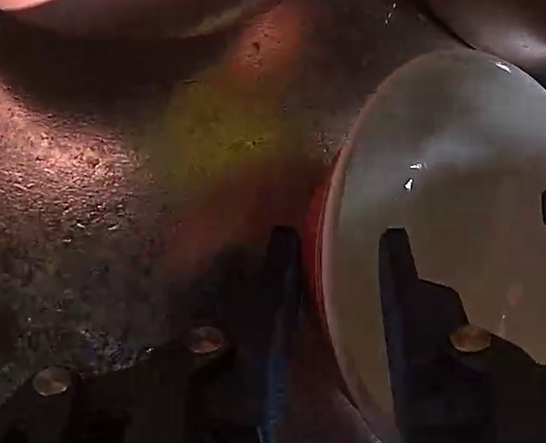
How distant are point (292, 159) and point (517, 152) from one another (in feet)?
0.217

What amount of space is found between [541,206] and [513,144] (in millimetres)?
20

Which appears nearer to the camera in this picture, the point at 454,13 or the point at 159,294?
the point at 159,294

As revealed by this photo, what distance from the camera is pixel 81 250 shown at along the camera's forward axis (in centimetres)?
11.7

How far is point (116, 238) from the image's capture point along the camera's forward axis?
0.121 m

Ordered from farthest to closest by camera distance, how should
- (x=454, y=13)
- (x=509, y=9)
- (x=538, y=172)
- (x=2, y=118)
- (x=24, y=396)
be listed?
1. (x=454, y=13)
2. (x=509, y=9)
3. (x=538, y=172)
4. (x=2, y=118)
5. (x=24, y=396)

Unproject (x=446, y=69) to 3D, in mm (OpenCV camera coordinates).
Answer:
(42, -37, 116)

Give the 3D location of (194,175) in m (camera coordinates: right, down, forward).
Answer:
(-0.021, -0.012, 0.133)

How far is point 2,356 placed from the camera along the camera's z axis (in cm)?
10.3

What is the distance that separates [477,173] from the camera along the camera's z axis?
0.137 meters

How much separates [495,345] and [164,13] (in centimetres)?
8.7

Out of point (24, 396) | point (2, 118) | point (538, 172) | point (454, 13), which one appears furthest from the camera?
point (454, 13)

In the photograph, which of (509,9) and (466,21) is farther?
(466,21)

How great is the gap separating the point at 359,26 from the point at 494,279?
0.099 metres

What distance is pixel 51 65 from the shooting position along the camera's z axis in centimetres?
11.8

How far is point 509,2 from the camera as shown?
15.5cm

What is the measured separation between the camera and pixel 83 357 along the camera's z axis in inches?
4.43

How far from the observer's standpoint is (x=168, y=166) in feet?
0.427

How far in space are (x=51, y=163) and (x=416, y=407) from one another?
9.5 cm

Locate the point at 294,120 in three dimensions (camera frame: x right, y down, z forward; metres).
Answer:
(0.006, -0.030, 0.151)

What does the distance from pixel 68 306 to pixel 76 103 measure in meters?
0.050

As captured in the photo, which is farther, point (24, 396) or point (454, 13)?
point (454, 13)

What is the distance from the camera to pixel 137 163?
126mm
